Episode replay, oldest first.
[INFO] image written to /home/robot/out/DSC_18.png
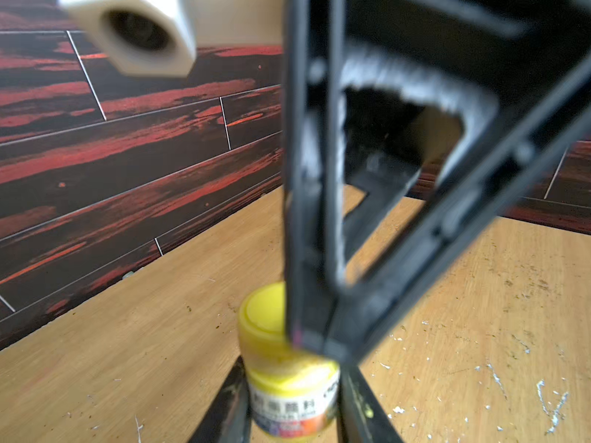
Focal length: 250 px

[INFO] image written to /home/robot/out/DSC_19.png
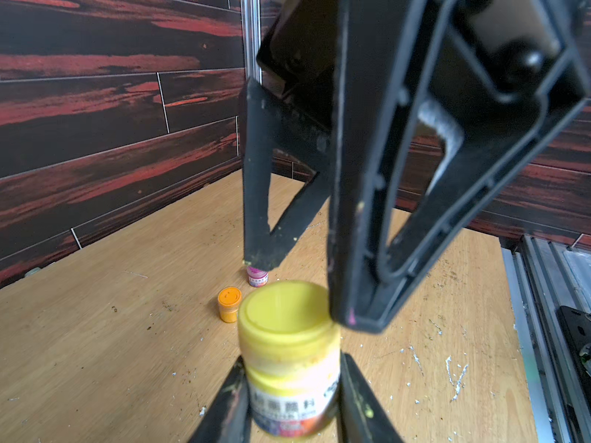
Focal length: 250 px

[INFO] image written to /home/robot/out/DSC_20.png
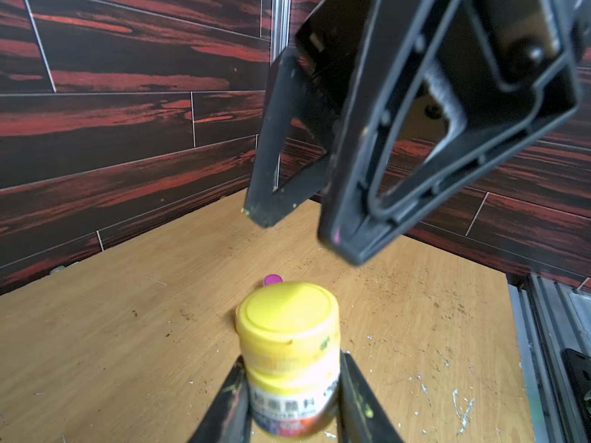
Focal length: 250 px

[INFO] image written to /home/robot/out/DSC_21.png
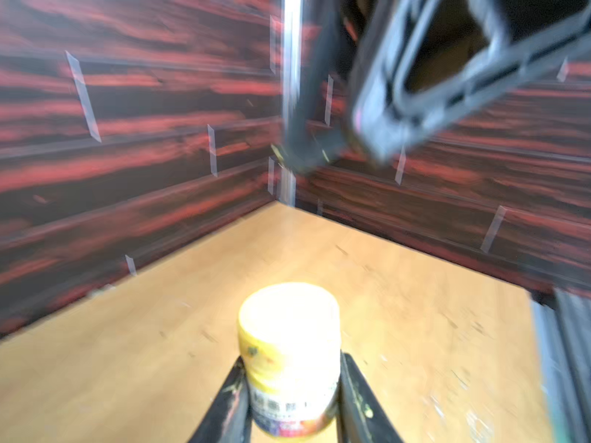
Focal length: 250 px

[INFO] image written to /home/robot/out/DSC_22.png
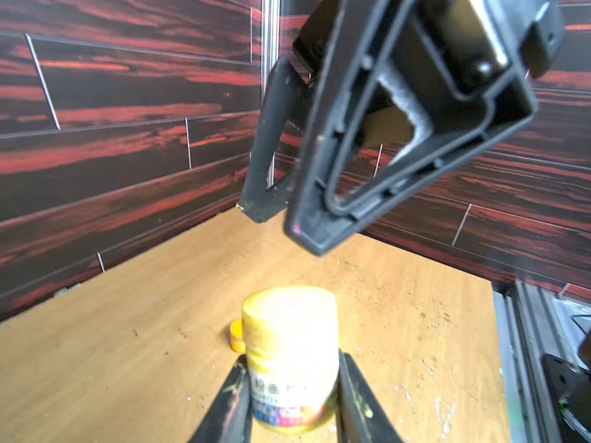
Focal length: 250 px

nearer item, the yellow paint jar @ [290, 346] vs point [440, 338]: The yellow paint jar @ [290, 346].
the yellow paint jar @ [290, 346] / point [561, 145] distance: 67cm.
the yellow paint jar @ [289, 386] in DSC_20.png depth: 7cm.
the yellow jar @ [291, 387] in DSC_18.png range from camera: 7cm.
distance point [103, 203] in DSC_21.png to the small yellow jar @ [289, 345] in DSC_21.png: 50cm.
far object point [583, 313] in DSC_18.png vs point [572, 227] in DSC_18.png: Point [572, 227] in DSC_18.png.
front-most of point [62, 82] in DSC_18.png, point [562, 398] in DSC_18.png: Point [562, 398] in DSC_18.png.
